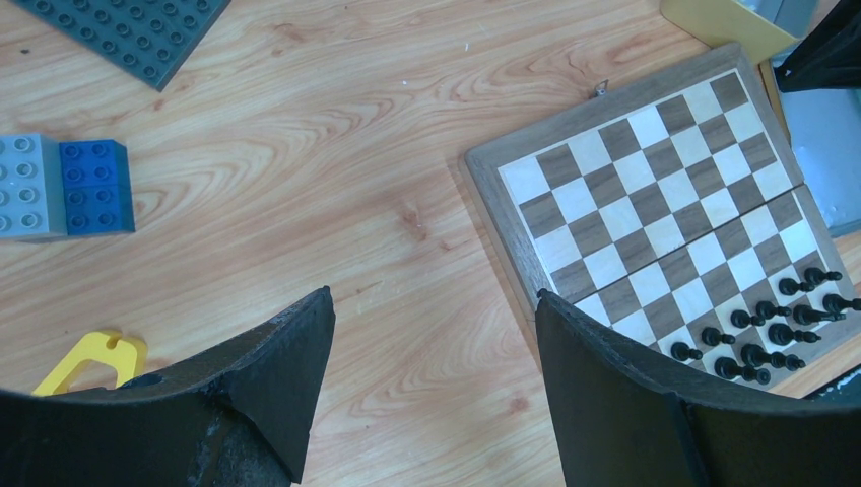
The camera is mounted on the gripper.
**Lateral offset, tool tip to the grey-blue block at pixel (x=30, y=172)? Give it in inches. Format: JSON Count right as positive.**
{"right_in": -9.9}

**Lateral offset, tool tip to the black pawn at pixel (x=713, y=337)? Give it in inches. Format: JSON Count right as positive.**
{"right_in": 9.0}

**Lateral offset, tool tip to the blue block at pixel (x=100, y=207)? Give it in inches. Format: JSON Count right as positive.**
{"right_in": -9.0}

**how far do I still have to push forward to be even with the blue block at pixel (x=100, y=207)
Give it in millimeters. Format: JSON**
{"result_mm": 125}

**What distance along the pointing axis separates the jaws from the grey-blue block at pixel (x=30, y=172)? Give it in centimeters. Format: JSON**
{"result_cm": 12.3}

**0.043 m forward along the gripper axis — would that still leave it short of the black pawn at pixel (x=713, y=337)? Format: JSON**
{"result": true}

